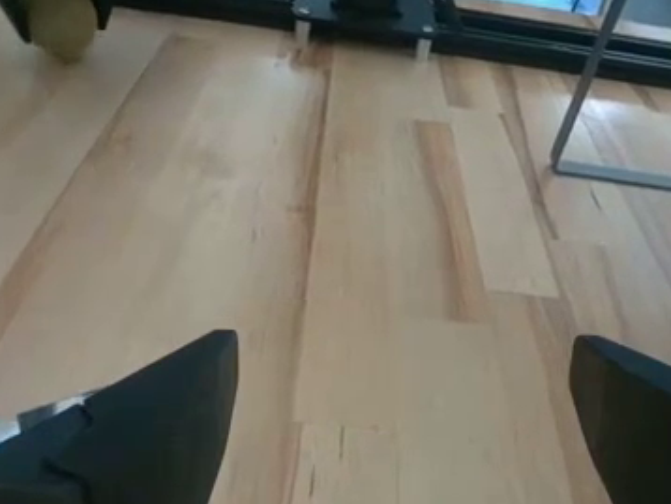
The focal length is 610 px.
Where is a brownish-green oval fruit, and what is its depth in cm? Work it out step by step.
Location: (60, 15)
Edges: (29, 22), (90, 4)
Size in pixels = sqrt((90 - 29)**2 + (22 - 4)**2) = 64 px
Actual size ~ 4.2 cm
Depth = focal length * actual size / size in pixels = 610 * 4.2 / 64 = 40.0 cm
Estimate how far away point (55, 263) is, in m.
0.291
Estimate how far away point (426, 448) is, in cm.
24.5
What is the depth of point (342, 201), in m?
0.363
